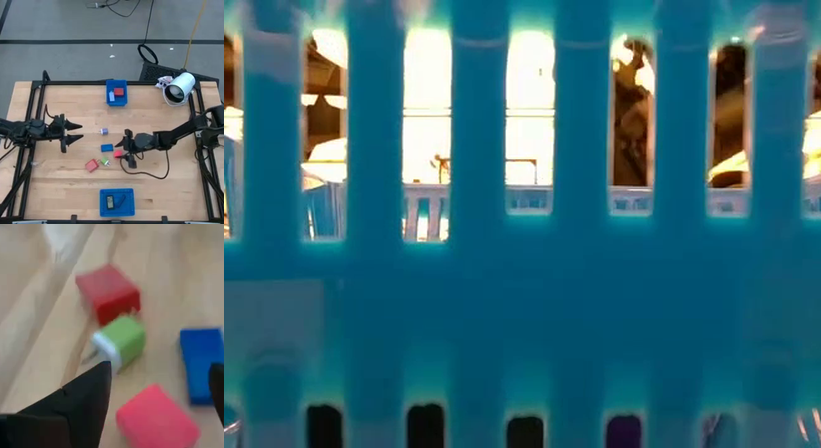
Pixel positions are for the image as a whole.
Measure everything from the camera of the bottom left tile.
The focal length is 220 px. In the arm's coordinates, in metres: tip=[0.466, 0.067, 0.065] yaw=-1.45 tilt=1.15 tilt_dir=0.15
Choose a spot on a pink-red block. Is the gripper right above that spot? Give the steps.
Pink-red block: at (157, 422)
Going straight down, the gripper lands at: (158, 398)
Offset right in the image ≈ -0.001 m
Offset up in the image ≈ -0.014 m
Image right, in the arm's axes = (cos(yaw), sin(yaw)) = (cos(-1.45), sin(-1.45)) = (0.121, -0.993)
Image up, in the arm's axes = (-sin(yaw), cos(yaw)) = (0.993, 0.121)
Move = offset right * image right + offset up * image up = -0.001 * (0.121, -0.993) + (-0.014) * (0.993, 0.121) = (-0.014, -0.001) m
Target = tip + move = (0.466, 0.067) + (-0.014, -0.001) = (0.452, 0.066) m
Length of the move = sqrt((-0.014)^2 + (-0.001)^2) = 0.014 m
Lined up (within 0.02 m)? 0.014 < 0.02, so yes
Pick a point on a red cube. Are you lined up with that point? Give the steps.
Red cube: at (108, 293)
Going straight down, the gripper lands at: (158, 398)
Offset right in the image ≈ -0.040 m
Offset up in the image ≈ 0.104 m
Image right, in the arm's axes = (cos(yaw), sin(yaw)) = (cos(-1.45), sin(-1.45)) = (0.121, -0.993)
Image up, in the arm's axes = (-sin(yaw), cos(yaw)) = (0.993, 0.121)
Move = offset right * image right + offset up * image up = -0.040 * (0.121, -0.993) + 0.104 * (0.993, 0.121) = (0.098, 0.052) m
Target = tip + move = (0.466, 0.067) + (0.098, 0.052) = (0.564, 0.119) m
Length of the move = sqrt(0.098^2 + 0.052^2) = 0.111 m
Lined up (within 0.02 m)? 0.111 >= 0.02, so no
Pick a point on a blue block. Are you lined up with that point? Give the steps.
Blue block: at (204, 364)
Going straight down, the gripper lands at: (158, 398)
Offset right in the image ≈ 0.036 m
Offset up in the image ≈ 0.034 m
Image right, in the arm's axes = (cos(yaw), sin(yaw)) = (cos(-1.45), sin(-1.45)) = (0.121, -0.993)
Image up, in the arm's axes = (-sin(yaw), cos(yaw)) = (0.993, 0.121)
Move = offset right * image right + offset up * image up = 0.036 * (0.121, -0.993) + 0.034 * (0.993, 0.121) = (0.038, -0.032) m
Target = tip + move = (0.466, 0.067) + (0.038, -0.032) = (0.504, 0.035) m
Length of the move = sqrt(0.038^2 + (-0.032)^2) = 0.050 m
Lined up (within 0.02 m)? 0.050 >= 0.02, so no
